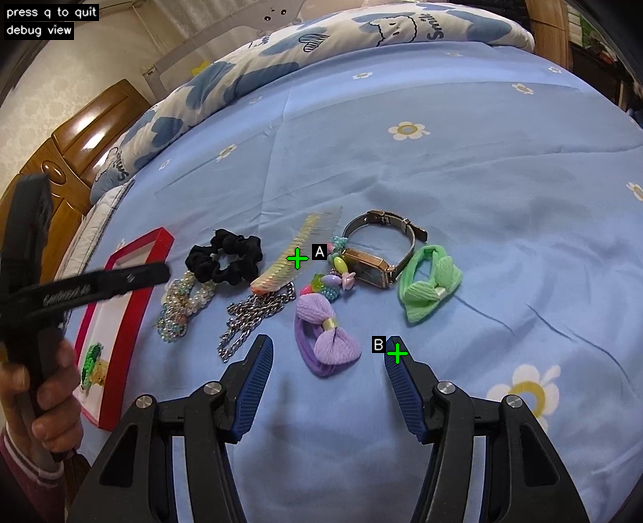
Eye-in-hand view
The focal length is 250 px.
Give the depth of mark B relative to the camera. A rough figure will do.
105 millimetres
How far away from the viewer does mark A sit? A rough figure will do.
200 millimetres
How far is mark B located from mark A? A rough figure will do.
121 millimetres
